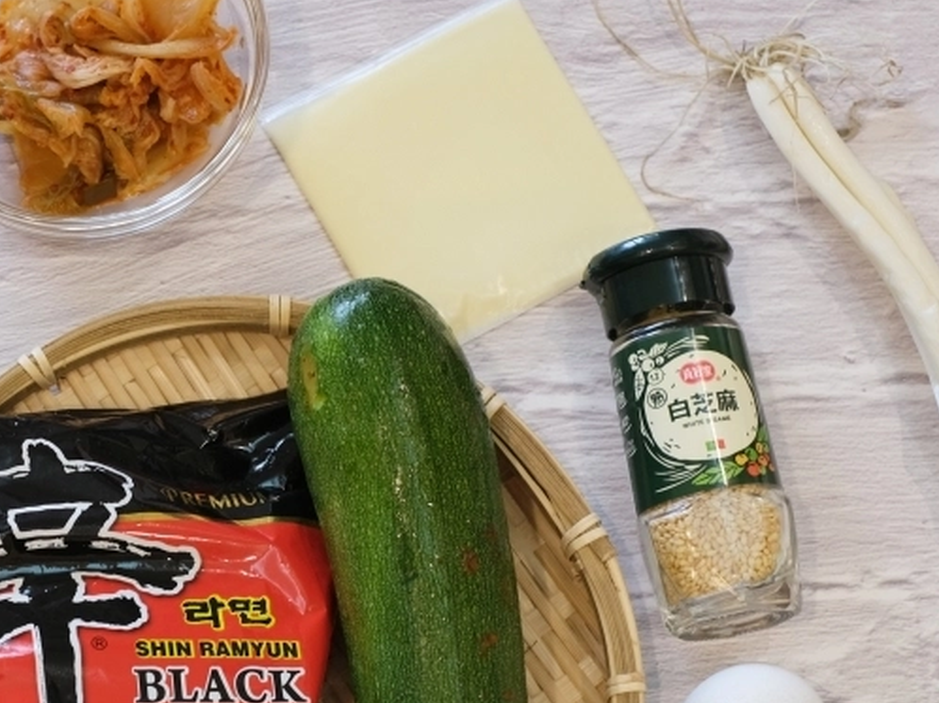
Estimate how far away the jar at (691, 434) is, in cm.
78.0
